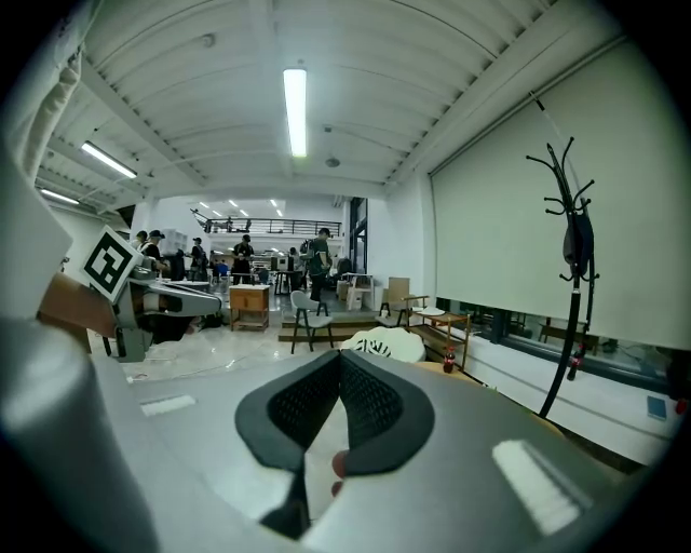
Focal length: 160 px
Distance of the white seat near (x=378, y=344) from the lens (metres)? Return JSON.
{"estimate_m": 1.405}

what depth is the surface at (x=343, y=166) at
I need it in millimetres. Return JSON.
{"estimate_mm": 2586}

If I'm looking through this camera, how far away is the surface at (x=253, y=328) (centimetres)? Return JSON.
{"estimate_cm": 258.8}

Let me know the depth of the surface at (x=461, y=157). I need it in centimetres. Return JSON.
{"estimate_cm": 147.7}

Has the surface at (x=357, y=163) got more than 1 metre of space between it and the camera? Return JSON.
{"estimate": true}

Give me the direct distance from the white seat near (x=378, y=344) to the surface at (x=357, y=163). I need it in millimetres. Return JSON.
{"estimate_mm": 2694}

